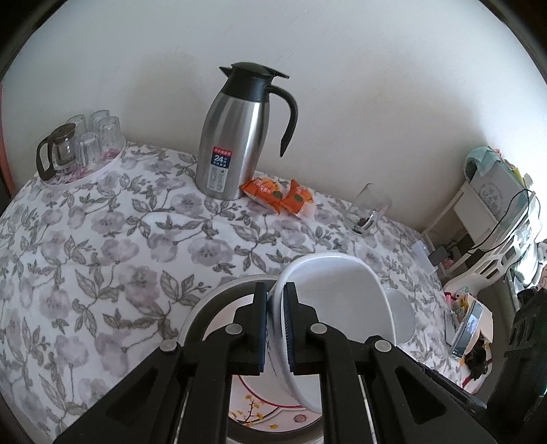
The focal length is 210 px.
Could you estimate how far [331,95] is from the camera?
1.334 ft

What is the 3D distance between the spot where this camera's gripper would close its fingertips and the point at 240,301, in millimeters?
132

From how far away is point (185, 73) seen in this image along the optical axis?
0.360 metres

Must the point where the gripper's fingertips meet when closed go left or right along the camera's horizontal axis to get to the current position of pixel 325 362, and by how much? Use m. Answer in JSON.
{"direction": "right", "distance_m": 0.018}

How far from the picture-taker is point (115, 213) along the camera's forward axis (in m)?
0.313

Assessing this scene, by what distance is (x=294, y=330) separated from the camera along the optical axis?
0.259ft

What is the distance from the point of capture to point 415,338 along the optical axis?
1.147 feet

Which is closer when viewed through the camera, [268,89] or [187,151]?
[268,89]

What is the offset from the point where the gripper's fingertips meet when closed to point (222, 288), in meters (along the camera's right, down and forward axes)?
(-0.062, 0.031, 0.119)

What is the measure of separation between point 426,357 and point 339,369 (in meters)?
0.490

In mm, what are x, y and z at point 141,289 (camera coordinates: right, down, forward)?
(-191, 80, 257)

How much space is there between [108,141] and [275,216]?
460mm

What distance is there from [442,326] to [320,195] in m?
0.523

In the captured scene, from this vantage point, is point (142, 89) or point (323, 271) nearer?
point (323, 271)

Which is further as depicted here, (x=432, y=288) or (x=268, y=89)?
(x=432, y=288)

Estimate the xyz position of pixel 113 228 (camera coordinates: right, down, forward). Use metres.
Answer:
(-0.284, -0.012, 0.296)

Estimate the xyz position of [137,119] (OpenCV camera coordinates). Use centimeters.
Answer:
(-37.5, -32.2, 42.6)

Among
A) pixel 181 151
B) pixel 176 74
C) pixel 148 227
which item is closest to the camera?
pixel 148 227

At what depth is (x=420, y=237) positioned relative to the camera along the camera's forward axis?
639 millimetres

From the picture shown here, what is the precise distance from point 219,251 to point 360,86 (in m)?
0.493

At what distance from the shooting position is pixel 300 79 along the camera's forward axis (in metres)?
0.384

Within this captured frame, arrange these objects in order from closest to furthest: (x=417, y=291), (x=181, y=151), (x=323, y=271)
(x=323, y=271) → (x=417, y=291) → (x=181, y=151)

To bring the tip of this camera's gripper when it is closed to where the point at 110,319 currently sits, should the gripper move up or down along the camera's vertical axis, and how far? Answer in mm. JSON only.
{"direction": "down", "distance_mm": 83}

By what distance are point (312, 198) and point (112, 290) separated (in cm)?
43.3

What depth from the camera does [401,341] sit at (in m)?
0.293

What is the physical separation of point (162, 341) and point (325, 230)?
0.381m

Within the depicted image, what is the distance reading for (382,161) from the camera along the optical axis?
52.3cm
